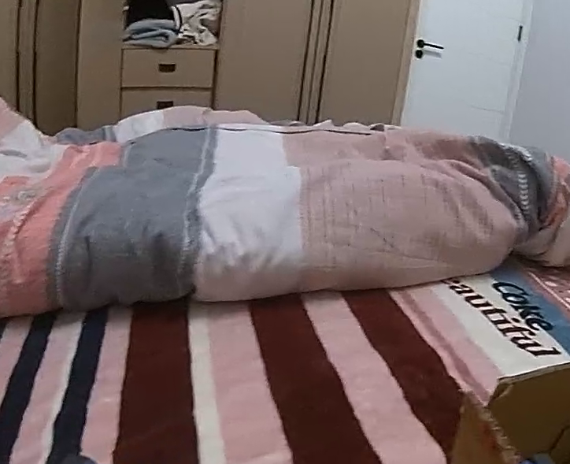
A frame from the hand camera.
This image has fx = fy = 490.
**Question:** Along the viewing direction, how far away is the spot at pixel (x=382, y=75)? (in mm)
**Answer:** 2152 millimeters

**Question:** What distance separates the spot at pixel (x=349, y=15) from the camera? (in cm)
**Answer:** 200.4 centimeters

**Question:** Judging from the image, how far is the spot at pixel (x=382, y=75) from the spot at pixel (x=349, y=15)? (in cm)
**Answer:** 32.7 centimeters

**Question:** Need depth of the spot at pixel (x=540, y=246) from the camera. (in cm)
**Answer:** 80.7 centimeters

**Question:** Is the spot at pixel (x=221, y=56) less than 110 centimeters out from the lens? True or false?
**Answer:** false

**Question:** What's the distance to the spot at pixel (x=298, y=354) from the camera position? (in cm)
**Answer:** 52.9 centimeters

